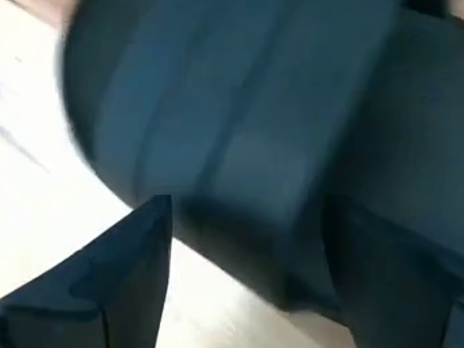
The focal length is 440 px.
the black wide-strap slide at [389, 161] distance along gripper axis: 0.011 meters
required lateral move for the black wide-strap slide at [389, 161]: Right
